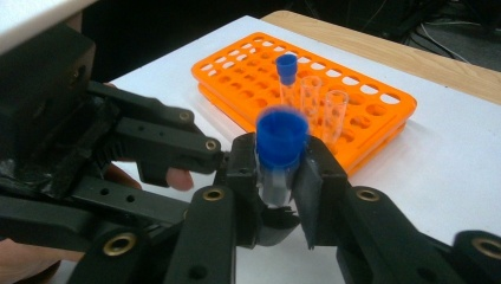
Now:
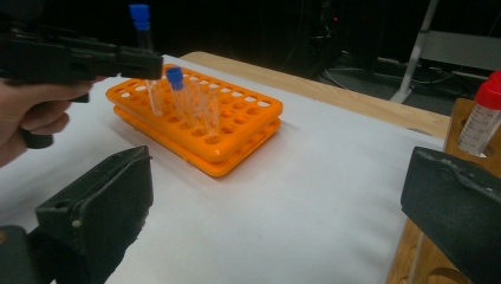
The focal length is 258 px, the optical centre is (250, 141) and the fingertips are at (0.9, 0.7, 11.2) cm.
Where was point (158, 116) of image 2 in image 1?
[251, 105]
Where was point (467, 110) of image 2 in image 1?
out of view
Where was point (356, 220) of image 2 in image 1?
out of view
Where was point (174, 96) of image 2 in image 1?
[283, 91]
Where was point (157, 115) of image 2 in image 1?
[250, 104]
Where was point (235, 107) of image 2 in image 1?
[350, 101]
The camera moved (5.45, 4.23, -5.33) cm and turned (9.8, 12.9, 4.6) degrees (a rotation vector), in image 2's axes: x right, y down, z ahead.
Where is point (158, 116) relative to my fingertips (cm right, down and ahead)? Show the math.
Match in image 1: (251, 105)
Lens distortion: small
Without the rotation = (251, 105) rotated by (-9.8, -12.9, -4.6) degrees = (191, 152)
Parallax in y = 152 - 116 = 36 px
Pixels from centre = 152 - 141 = 11 px
Depth = (focal length × move down - pixels from centre × move ahead) / parallax = (258 × 4.23 - 11 × (-5.33)) / 36 = (1091.34 - (-58.63)) / 36 = 1149.97 / 36 = 31.9 cm
Right of the camera = (x - centre x) × depth / focal length = (158 - 250) × 31.9 / 258 = -11.4 cm
Down from the camera = (y - centre y) × depth / focal length = (116 - 141) × 31.9 / 258 = -3.1 cm
Offset = (right, down, depth) - fingertips = (-11.4, -3.1, 31.9) - (0.9, 0.7, 11.2) = (-12.3, -3.8, 20.7) cm
Between the fingers? no
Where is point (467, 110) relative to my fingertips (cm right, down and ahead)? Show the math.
Match in image 1: out of view, so can't triangulate
Estimated depth ≈ 22.0 cm
Right of the camera ≈ 18.8 cm
Down from the camera ≈ -2.7 cm
Offset = (right, down, depth) - fingertips = (18.8, -2.7, 22.0) - (0.9, 0.7, 11.2) = (17.9, -3.4, 10.8) cm
Between the fingers? no
